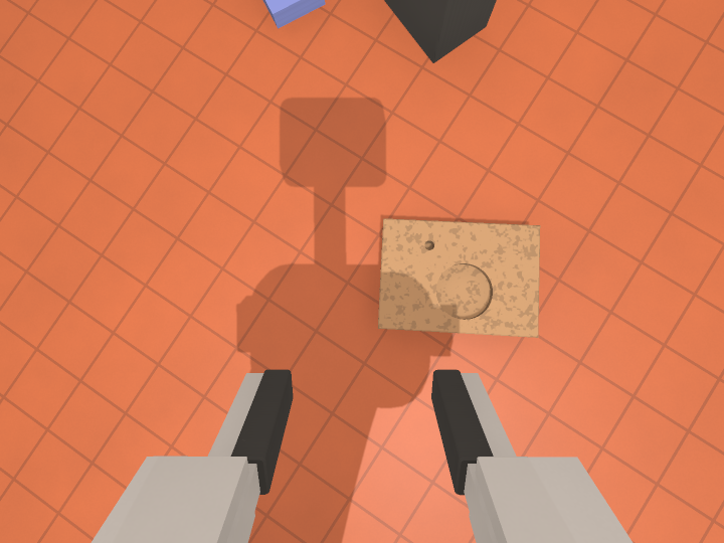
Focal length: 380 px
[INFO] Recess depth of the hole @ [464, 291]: 0.4 cm
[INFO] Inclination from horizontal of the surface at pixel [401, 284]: 0 deg
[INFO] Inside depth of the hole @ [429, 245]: 0.6 cm
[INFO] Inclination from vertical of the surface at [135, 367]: 90 deg
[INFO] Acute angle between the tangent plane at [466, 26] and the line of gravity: 0 deg
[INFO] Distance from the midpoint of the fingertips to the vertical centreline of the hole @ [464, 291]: 5.5 cm
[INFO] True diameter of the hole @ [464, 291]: 2.6 cm
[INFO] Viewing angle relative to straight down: 5 deg
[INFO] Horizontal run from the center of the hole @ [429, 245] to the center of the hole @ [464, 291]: 2.7 cm
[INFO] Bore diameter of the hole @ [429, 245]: 0.5 cm
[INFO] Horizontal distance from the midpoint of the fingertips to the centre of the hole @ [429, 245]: 6.0 cm
